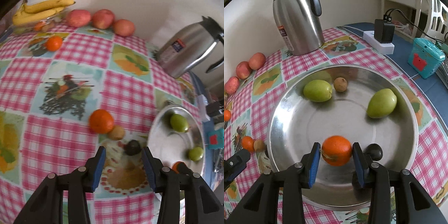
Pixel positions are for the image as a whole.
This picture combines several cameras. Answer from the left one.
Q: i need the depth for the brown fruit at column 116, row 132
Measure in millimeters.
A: 155 mm
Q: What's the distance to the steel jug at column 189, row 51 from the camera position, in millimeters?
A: 208 mm
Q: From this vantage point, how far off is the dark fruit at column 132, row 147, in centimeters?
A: 16.1 cm
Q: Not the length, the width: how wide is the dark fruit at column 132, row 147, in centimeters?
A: 2.8 cm
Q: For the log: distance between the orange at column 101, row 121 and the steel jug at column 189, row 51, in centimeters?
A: 30.6 cm
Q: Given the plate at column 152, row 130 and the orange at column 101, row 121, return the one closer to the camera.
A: the orange
